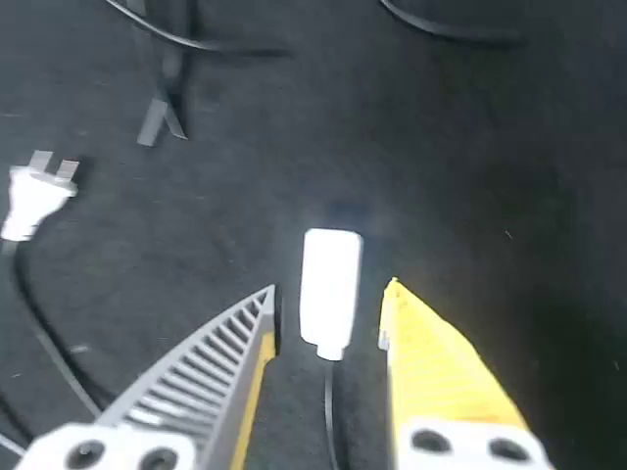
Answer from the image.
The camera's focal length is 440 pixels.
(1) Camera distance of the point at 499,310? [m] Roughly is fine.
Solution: 0.20 metres
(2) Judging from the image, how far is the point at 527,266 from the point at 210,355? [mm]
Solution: 160 millimetres
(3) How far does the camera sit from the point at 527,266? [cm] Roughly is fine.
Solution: 20 centimetres
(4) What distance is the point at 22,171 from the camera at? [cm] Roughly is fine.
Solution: 23 centimetres
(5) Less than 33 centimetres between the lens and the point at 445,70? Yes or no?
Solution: yes
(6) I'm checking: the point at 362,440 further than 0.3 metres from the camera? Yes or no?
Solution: no
